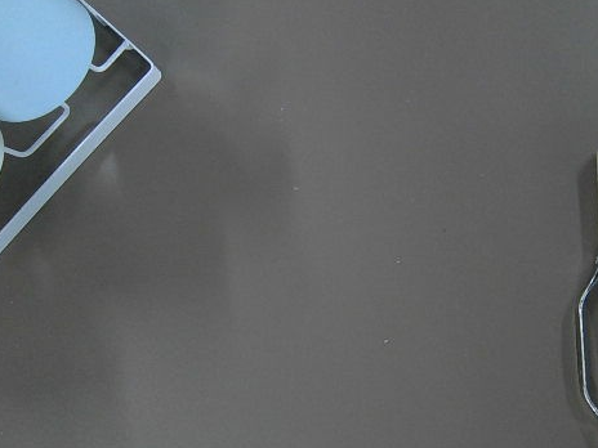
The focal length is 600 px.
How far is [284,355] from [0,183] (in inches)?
8.53

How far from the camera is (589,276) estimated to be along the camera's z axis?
343 millimetres

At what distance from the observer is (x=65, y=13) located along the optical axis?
0.987ft

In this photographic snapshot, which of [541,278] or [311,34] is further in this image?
[311,34]

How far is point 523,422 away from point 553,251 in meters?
0.103

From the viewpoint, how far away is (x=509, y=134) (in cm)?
36.4

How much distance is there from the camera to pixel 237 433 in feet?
1.173

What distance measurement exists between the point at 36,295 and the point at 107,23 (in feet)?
0.587

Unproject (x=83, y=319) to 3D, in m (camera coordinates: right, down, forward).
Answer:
(-0.135, 0.061, 0.384)

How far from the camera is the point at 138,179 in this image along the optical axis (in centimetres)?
39.5

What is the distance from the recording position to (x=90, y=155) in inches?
15.85

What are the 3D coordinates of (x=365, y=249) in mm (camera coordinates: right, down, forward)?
(41, 15, 366)

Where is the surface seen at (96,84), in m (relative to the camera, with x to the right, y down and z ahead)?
(-0.132, -0.091, 0.407)

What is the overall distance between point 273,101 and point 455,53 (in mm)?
119

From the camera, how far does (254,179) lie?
384mm

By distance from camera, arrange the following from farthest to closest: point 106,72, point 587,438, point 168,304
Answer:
point 106,72 > point 168,304 > point 587,438

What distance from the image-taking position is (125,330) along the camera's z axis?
0.379 metres

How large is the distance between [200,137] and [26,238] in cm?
13.0

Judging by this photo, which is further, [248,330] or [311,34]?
[311,34]

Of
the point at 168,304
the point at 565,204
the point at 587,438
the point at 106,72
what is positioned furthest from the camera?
the point at 106,72

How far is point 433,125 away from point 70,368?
0.893ft

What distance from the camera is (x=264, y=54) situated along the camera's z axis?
1.302 ft
